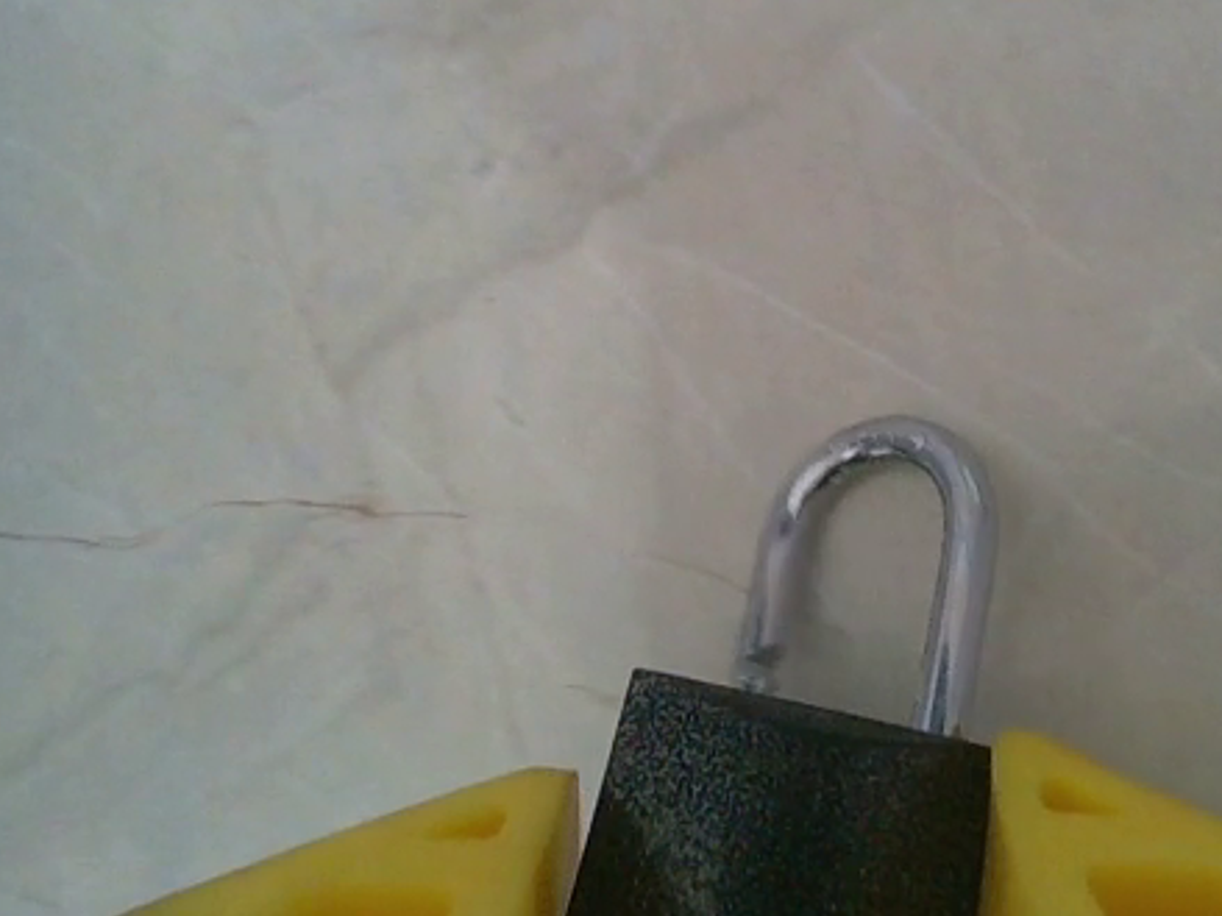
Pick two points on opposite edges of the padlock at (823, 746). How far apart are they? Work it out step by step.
Real size ~ 2.9 cm
Endpoints: (622, 718), (988, 769)
Apparent size = sqrt((988 - 622)**2 + (769 - 718)**2) = 370 px
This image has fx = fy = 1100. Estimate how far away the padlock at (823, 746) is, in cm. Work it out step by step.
Depth = focal length * real size / apparent size = 1100 * 2.9 / 370 = 8.6 cm
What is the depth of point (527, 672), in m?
0.13
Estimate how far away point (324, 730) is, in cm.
13.4
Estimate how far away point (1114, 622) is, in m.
0.10
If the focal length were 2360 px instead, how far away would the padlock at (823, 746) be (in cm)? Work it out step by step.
Depth = focal length * real size / apparent size = 2360 * 2.9 / 370 = 18.5 cm
